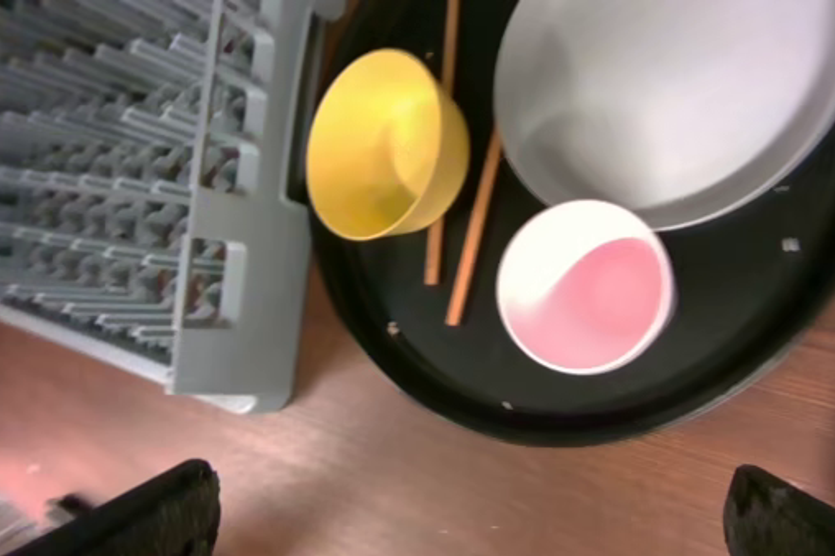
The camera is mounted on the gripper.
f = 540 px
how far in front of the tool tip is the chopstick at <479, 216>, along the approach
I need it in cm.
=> 26.8 cm.
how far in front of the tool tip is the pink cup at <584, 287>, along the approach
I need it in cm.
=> 17.0 cm.
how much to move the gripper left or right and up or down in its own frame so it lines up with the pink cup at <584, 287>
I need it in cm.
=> Right by 5.6 cm, down by 3.4 cm.
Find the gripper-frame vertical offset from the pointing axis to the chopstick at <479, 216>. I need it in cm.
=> Down by 2.7 cm.
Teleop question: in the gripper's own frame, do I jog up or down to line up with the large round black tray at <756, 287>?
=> Down.
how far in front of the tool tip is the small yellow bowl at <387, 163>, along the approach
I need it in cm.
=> 32.3 cm.
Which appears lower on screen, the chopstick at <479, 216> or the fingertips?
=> The fingertips.
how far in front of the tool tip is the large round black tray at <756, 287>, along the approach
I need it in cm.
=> 18.2 cm.
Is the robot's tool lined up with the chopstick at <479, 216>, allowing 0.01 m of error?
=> No.
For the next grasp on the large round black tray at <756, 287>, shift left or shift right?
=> Right.
